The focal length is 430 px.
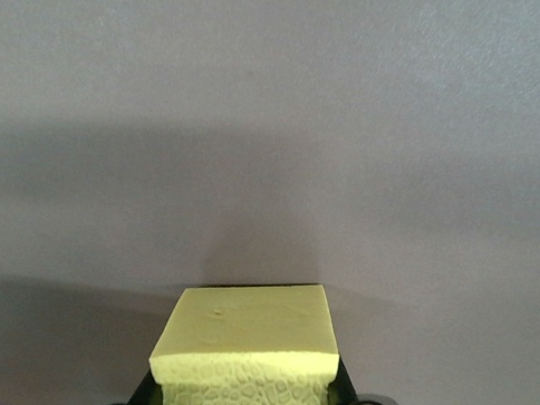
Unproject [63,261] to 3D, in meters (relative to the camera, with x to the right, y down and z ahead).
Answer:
(-0.093, 0.027, 0.195)

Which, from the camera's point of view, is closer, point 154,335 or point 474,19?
point 474,19

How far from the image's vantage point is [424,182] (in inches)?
6.89

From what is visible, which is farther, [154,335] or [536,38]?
[154,335]

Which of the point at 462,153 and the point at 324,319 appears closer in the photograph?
the point at 324,319

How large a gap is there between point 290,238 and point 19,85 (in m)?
0.129

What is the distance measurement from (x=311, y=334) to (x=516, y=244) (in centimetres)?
10.1

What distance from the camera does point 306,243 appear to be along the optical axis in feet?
0.606

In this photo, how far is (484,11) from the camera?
0.160 metres

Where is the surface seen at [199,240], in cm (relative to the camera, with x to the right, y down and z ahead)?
(-3.1, 1.7, 18.8)

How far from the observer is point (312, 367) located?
125 mm

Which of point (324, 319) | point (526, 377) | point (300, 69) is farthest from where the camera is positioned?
point (526, 377)

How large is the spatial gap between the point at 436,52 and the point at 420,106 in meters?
0.021

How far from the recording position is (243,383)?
0.411 feet

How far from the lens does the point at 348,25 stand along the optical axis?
165 millimetres

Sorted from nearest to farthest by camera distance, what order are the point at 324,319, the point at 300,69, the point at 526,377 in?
the point at 324,319 < the point at 300,69 < the point at 526,377

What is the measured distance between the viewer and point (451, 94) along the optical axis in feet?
0.549

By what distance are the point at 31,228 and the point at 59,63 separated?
0.073 meters

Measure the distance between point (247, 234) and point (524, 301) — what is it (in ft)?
0.406

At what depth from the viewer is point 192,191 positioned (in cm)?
18.4

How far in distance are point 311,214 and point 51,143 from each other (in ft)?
0.373

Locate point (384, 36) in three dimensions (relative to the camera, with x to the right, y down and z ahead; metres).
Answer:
(0.044, -0.063, 0.165)

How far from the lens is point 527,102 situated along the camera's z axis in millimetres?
166
